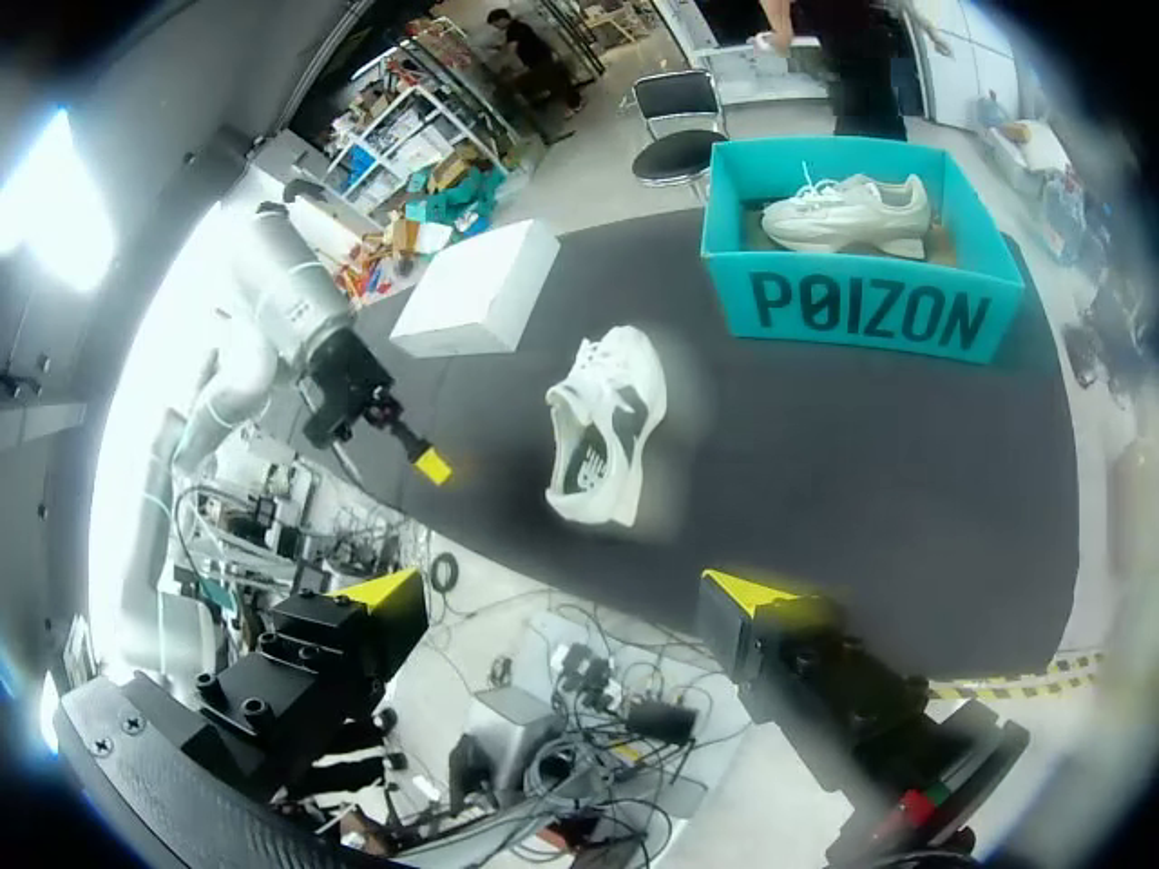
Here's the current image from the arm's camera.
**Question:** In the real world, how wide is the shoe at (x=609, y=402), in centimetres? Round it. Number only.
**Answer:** 14

